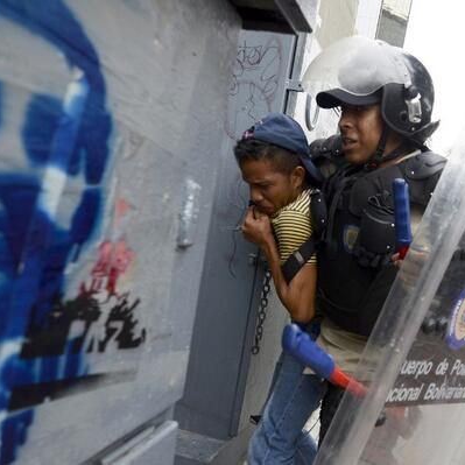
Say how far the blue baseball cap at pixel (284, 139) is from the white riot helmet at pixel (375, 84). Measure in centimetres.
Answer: Approximately 27 centimetres
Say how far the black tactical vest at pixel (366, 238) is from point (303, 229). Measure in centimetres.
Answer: Approximately 19 centimetres
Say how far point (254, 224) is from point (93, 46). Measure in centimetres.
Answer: Approximately 85 centimetres
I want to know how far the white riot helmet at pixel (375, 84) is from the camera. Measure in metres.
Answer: Approximately 1.50 metres
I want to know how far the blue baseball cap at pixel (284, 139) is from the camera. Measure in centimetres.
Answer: Approximately 156 centimetres
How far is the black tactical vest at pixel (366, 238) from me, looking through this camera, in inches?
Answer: Approximately 55 inches
